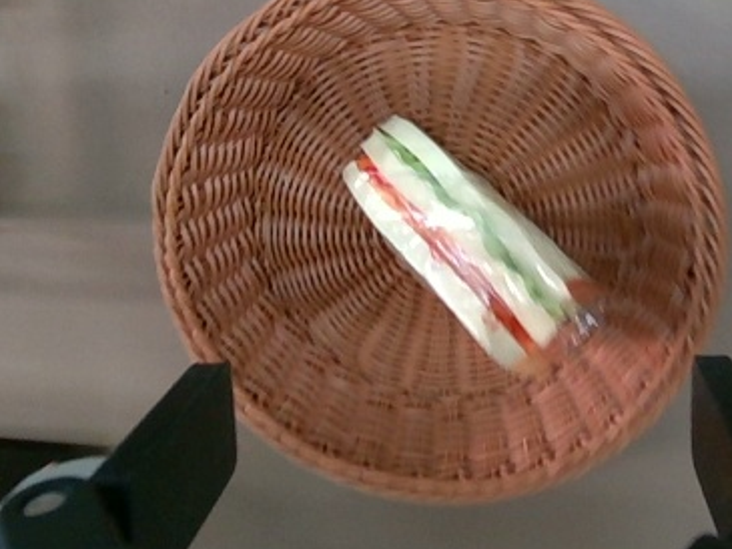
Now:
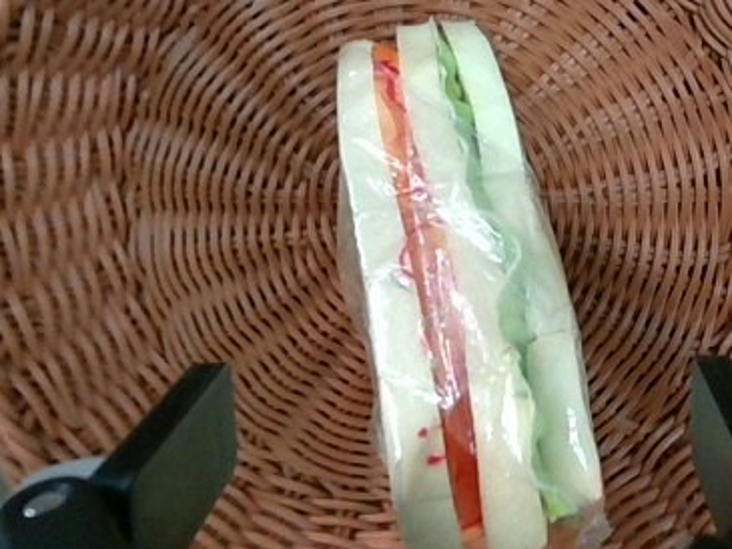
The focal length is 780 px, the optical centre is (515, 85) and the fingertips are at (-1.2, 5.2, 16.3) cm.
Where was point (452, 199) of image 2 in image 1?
[436, 212]
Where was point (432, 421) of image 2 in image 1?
[484, 312]
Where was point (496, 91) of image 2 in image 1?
[429, 149]
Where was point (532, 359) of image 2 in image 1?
[512, 258]
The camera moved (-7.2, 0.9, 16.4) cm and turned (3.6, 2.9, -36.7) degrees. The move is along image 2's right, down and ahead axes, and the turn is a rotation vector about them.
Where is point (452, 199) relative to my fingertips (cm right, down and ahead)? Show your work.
In image 1: (436, 212)
Lens distortion: small
With the camera's turn undone = (436, 212) rotated by (-3.6, -2.9, 36.7) degrees = (321, 174)
Shift in x = 321 − 452 = -131 px
Pixels from centre = 321 − 515 = -194 px
Depth = (focal length × move right − pixels from centre × move ahead) ÷ shift = (780 × (-7.2) − (-194) × 16.4) ÷ (-131) = (-5616 − (-3181.6)) ÷ (-131) = -2434.4 ÷ (-131) = 18.6 cm
Right of the camera = (x − centre x) × depth ÷ focal length = (452 − 515) × 18.6 ÷ 780 = -1.5 cm
Down from the camera = (y − centre y) × depth ÷ focal length = (199 − 85) × 18.6 ÷ 780 = 2.7 cm
From the fingertips = (right, down, depth) − fingertips = (-1.5, 2.7, 18.6) − (-1.2, 5.2, 16.3) = (-0.3, -2.5, 2.3) cm
Would the fingertips close on that exact spot? no
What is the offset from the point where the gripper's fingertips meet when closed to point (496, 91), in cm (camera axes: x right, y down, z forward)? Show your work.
In image 1: (429, 149)
Lens distortion: small
With the camera's turn undone = (429, 149) rotated by (-3.6, -2.9, 36.7) degrees = (354, 119)
Shift in x = 354 − 496 = -142 px
Pixels from centre = 354 − 515 = -161 px
Depth = (focal length × move right − pixels from centre × move ahead) ÷ shift = (780 × (-7.2) − (-161) × 16.4) ÷ (-142) = (-5616 − (-2640.4)) ÷ (-142) = -2975.6 ÷ (-142) = 21.0 cm
Right of the camera = (x − centre x) × depth ÷ focal length = (496 − 515) × 21.0 ÷ 780 = -0.5 cm
Down from the camera = (y − centre y) × depth ÷ focal length = (91 − 85) × 21.0 ÷ 780 = 0.2 cm
From the fingertips = (right, down, depth) − fingertips = (-0.5, 0.2, 21.0) − (-1.2, 5.2, 16.3) = (0.7, -5.0, 4.7) cm
Would the fingertips close on that exact spot? no
